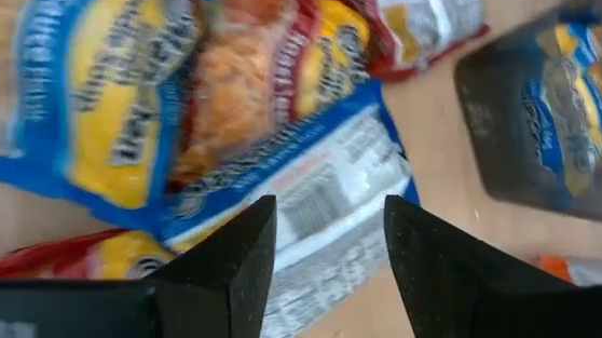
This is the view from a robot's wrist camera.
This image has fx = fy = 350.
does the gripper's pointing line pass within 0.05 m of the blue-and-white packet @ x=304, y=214 yes
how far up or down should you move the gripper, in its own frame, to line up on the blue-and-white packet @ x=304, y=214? 1.1 in down
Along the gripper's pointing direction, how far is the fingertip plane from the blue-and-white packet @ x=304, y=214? approximately 1.7 in
